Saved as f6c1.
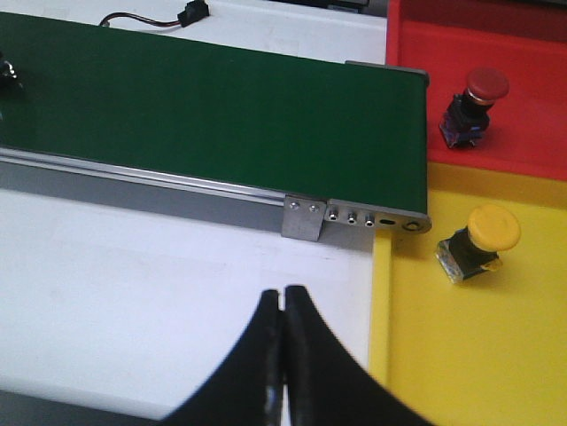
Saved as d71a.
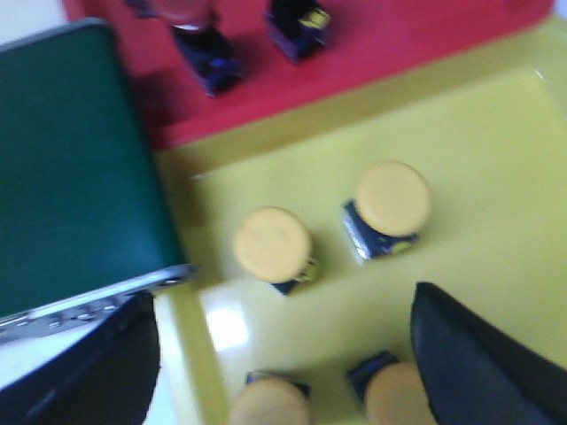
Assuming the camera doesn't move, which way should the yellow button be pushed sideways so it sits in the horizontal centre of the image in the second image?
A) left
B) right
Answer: A
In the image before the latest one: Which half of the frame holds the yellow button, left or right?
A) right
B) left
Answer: A
